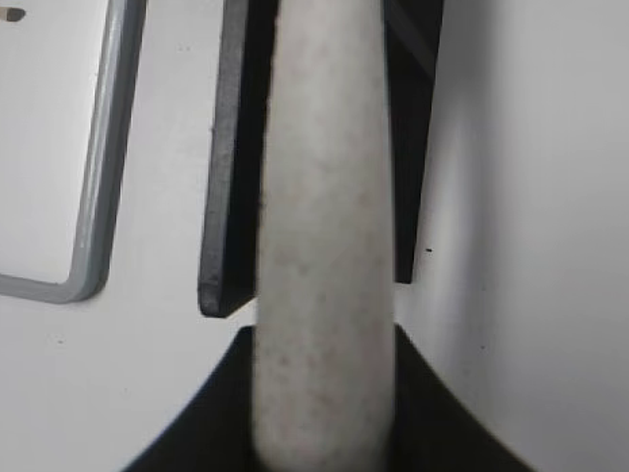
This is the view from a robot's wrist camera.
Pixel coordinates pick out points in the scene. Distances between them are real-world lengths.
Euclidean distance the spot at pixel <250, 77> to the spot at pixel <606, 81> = 158 mm.
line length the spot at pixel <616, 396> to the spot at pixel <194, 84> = 198 mm.
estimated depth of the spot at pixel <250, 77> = 136 mm.
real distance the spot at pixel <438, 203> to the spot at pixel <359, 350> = 169 mm.
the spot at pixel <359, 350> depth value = 87 mm.
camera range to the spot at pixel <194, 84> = 255 mm.
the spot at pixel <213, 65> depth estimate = 254 mm.
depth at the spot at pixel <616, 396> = 247 mm.
